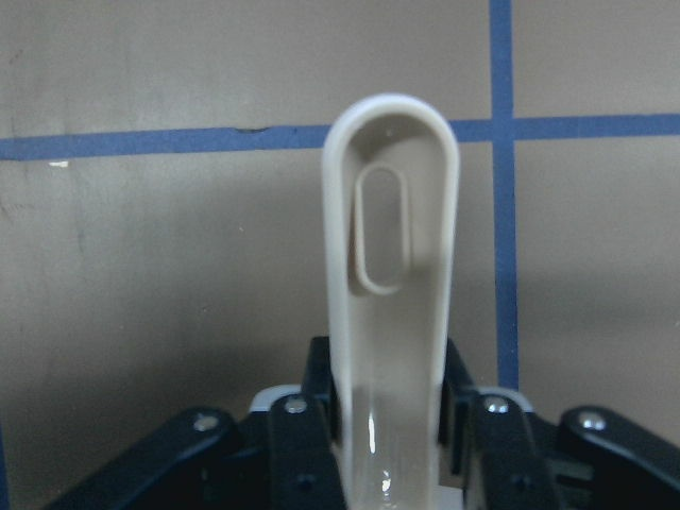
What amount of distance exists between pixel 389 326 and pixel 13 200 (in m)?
0.180

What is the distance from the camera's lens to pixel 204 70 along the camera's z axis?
8.58 inches

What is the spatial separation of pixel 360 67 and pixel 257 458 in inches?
6.82

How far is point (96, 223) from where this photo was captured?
0.218 meters

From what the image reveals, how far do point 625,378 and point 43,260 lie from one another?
27.0 centimetres

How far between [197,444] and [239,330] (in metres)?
0.126

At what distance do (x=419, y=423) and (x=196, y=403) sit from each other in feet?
0.383

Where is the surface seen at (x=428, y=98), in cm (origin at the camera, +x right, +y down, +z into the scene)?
(3.8, -7.0, 22.2)

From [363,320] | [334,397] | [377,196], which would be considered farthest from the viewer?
[377,196]

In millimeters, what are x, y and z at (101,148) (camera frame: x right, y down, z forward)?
(-107, -47, 217)

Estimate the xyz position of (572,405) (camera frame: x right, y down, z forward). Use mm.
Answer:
(105, 70, 227)

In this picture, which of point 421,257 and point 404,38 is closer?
point 421,257

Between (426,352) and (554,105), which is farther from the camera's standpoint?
(554,105)

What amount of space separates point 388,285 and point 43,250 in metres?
0.163

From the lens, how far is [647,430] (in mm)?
101

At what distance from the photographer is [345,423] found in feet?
0.433

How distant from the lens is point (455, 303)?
22.5 cm

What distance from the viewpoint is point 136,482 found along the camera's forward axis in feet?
0.281

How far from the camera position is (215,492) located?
0.335 ft

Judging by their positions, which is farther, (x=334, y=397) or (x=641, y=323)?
(x=641, y=323)

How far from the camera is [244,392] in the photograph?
22.2 cm

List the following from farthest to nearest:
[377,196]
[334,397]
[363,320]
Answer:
1. [377,196]
2. [363,320]
3. [334,397]

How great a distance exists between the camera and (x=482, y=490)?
82 millimetres
